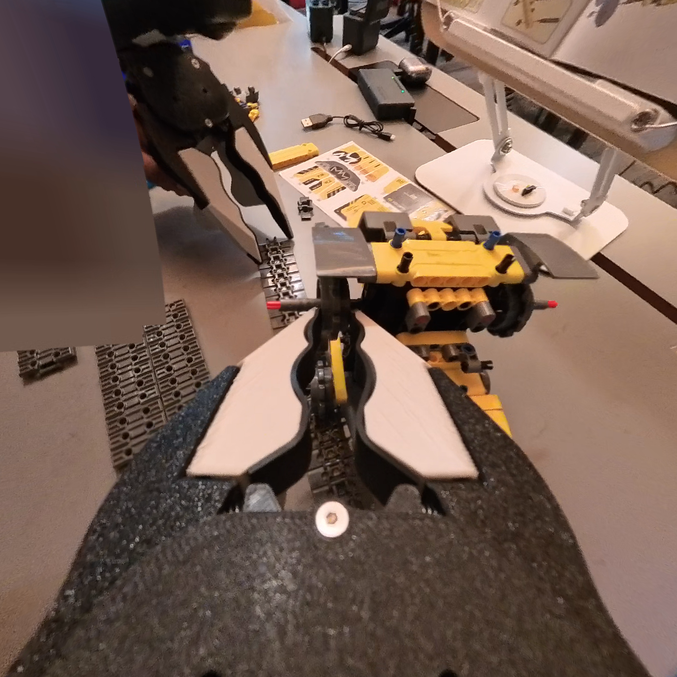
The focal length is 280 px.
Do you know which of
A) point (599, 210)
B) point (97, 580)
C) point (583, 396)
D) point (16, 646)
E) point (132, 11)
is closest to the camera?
point (97, 580)

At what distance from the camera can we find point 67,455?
20.0 centimetres

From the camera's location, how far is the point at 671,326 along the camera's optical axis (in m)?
0.272

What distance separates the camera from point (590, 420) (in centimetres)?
22.6

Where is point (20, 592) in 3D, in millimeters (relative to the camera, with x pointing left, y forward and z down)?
(184, 164, 147)

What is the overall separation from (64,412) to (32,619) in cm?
12.1

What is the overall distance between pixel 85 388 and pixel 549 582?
0.294 m

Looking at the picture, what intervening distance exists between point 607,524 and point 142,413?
13.15 inches

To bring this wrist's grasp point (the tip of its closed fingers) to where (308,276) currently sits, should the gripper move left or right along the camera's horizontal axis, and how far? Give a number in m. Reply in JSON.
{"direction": "left", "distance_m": 0.030}

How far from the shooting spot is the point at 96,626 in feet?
0.132

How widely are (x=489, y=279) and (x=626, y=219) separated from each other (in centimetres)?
36.5

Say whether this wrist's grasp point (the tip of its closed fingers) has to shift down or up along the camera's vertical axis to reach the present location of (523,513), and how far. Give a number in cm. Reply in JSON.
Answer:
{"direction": "down", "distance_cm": 4.9}

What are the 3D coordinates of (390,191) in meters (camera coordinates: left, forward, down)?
(-0.066, 0.359, -0.186)

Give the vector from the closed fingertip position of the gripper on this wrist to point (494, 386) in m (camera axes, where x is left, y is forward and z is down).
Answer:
(-0.130, 0.085, 0.055)

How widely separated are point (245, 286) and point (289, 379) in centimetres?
21.3

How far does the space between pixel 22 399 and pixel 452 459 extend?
0.309 metres

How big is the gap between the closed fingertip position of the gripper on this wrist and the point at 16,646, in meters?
0.251

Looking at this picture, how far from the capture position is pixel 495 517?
0.056m

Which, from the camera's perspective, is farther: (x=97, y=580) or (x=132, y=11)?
(x=132, y=11)

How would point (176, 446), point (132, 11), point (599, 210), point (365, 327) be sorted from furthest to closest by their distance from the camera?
point (599, 210) > point (132, 11) > point (365, 327) > point (176, 446)

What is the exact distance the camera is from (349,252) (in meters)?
0.125

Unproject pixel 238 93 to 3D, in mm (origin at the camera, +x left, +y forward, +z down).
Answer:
(161, 457, -394)

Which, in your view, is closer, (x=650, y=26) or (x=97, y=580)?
(x=97, y=580)

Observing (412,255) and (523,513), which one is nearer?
(523,513)

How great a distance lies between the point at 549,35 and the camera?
0.680 ft

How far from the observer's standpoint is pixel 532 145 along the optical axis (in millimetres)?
422

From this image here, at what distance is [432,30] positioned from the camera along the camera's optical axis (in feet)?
0.930
